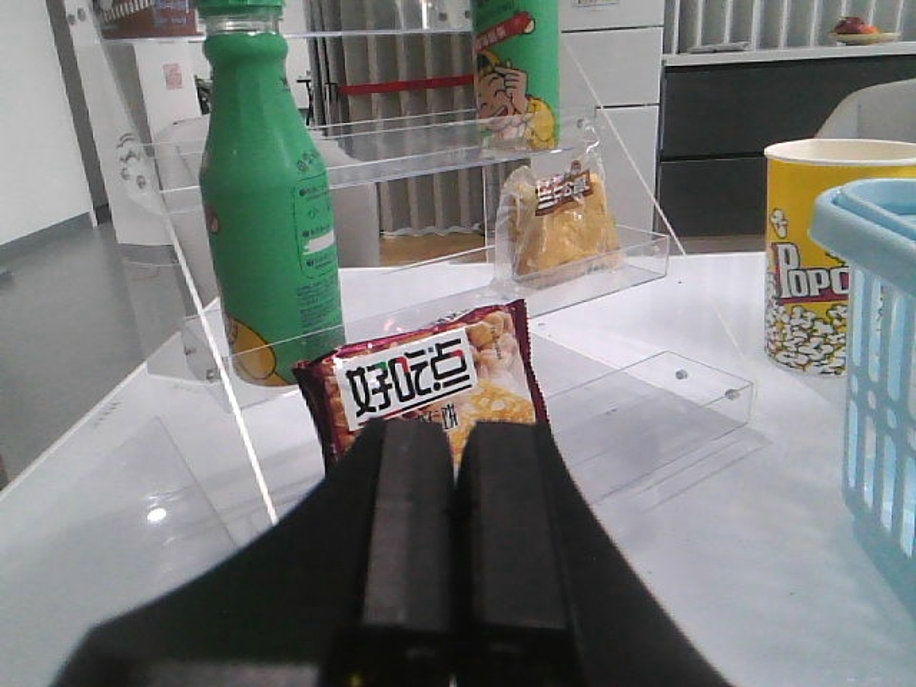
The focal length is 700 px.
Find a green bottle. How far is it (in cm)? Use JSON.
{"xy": [268, 213], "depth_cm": 35.1}
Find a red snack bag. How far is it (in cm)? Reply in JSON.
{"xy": [428, 379], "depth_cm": 37.3}
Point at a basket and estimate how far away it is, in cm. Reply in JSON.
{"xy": [873, 228], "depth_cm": 30.3}
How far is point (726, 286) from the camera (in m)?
0.80
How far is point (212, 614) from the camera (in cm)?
6.4
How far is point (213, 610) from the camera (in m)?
0.07
